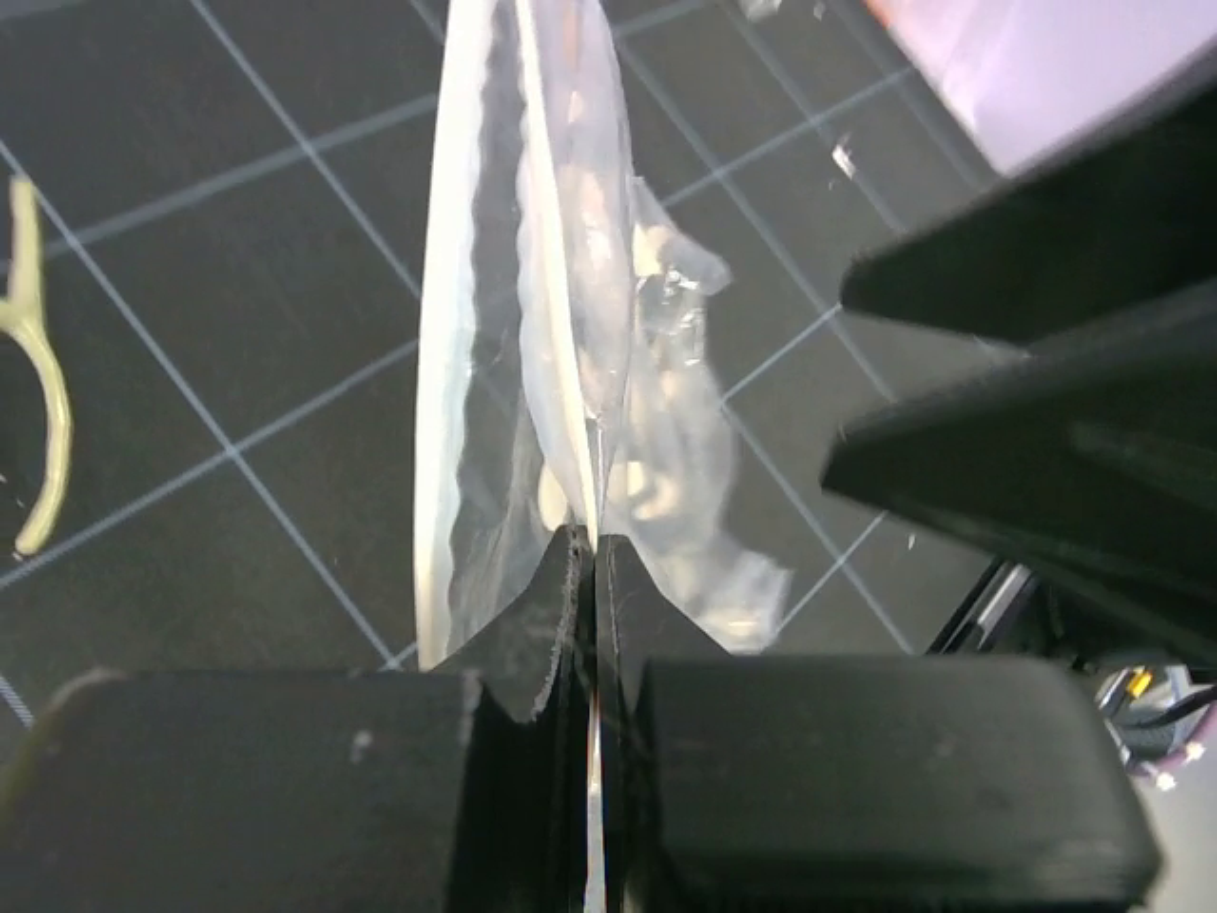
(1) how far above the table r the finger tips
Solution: The drop is 18.4 cm.
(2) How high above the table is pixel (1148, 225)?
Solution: Its height is 24.5 cm.
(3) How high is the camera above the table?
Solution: It's 32.1 cm up.
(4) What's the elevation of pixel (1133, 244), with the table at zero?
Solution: It's 24.2 cm up.
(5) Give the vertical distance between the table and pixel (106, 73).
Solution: Its height is 0.0 cm.
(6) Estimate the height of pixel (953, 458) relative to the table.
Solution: Its height is 24.3 cm.
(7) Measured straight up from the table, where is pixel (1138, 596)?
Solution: Its height is 25.1 cm.
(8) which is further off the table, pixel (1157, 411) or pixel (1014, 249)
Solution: It's pixel (1157, 411).
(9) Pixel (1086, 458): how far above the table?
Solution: Its height is 25.6 cm.
